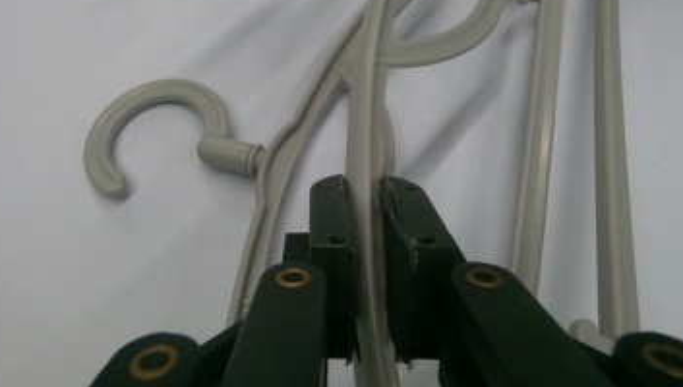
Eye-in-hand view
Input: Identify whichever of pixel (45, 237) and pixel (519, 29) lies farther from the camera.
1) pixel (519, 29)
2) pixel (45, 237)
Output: 1) pixel (519, 29)
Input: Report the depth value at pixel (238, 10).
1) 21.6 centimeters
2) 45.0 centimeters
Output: 1) 21.6 centimeters
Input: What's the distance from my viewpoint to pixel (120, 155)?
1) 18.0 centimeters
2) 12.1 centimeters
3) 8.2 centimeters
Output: 1) 18.0 centimeters
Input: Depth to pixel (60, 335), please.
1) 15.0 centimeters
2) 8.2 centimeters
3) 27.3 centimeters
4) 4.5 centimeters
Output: 1) 15.0 centimeters
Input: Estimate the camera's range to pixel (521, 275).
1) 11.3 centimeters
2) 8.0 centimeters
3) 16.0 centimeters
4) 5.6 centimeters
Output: 3) 16.0 centimeters
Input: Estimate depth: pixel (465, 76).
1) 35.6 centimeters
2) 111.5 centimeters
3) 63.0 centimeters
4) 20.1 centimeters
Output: 4) 20.1 centimeters
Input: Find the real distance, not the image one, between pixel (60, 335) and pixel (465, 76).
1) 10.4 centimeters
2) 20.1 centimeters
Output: 2) 20.1 centimeters
